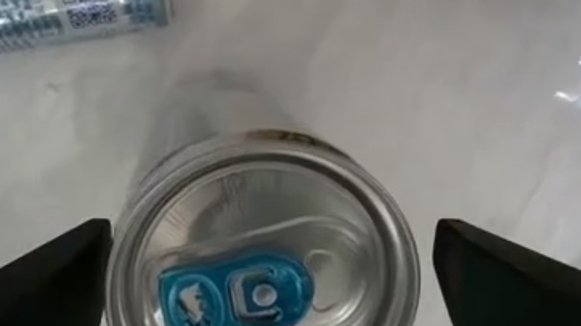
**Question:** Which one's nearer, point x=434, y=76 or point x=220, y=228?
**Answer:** Point x=220, y=228.

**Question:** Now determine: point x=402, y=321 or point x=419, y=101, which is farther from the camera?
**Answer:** Point x=419, y=101.

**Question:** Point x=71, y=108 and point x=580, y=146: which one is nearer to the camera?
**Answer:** Point x=71, y=108.

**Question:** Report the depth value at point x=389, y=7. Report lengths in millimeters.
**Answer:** 223mm.

